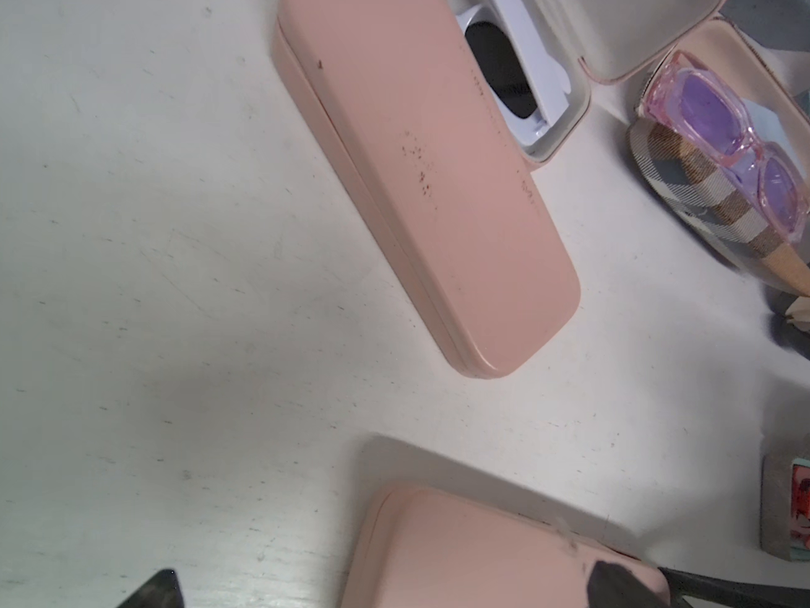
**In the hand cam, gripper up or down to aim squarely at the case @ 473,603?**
Shift down, then it points at the case @ 473,603.

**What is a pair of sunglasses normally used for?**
Shielding eyes from bright light

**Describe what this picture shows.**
A scuffed white surface holds several pink cases, including an open one with white dark-lensed glasses in it, and a pair of pink-framed glasses with purple lenses sits in another open case at the upper right.

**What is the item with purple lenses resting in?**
An open case

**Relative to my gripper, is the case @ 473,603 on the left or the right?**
Confirmed: right.

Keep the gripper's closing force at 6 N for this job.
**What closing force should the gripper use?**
6 N

